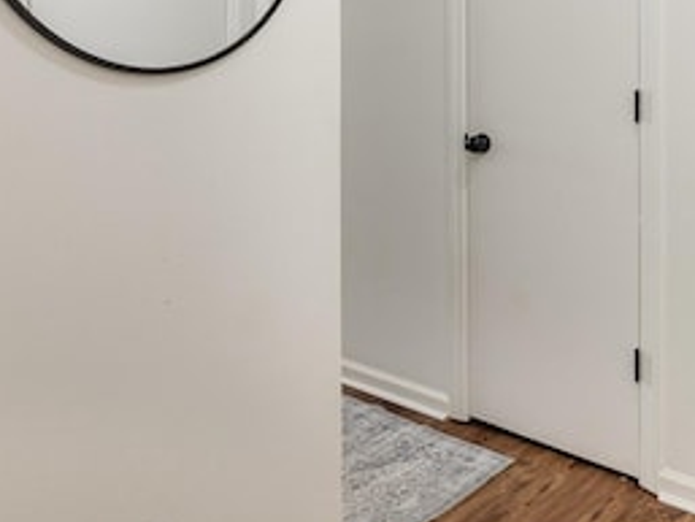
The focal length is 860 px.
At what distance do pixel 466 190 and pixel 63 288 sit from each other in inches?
67.2

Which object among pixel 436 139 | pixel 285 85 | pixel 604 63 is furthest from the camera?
pixel 436 139

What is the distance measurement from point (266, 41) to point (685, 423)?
1.62m

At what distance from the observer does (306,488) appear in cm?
184

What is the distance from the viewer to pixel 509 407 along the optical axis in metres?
2.89

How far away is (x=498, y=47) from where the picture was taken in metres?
2.67

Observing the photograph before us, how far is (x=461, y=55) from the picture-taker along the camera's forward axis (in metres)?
2.76

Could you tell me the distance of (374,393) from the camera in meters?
3.27

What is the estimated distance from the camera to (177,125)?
149cm

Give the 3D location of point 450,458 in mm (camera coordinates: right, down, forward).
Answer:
(329, 599, 2762)

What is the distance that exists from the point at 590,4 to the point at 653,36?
231 millimetres

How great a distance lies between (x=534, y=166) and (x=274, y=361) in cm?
128

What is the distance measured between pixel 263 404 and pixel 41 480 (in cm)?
43

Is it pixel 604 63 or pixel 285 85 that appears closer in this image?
pixel 285 85

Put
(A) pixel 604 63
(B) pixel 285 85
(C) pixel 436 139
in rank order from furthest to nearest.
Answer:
(C) pixel 436 139, (A) pixel 604 63, (B) pixel 285 85

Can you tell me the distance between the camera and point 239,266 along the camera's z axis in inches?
64.4

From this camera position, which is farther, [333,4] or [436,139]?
[436,139]

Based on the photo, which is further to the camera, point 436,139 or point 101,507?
point 436,139

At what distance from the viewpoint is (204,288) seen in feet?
5.20

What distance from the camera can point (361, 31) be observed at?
3.10m

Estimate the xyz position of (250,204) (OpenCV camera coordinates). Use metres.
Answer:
(-0.18, -0.11, 1.63)

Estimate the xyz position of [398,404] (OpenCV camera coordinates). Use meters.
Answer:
(0.20, 0.50, 3.18)

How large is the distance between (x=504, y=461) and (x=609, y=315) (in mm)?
564
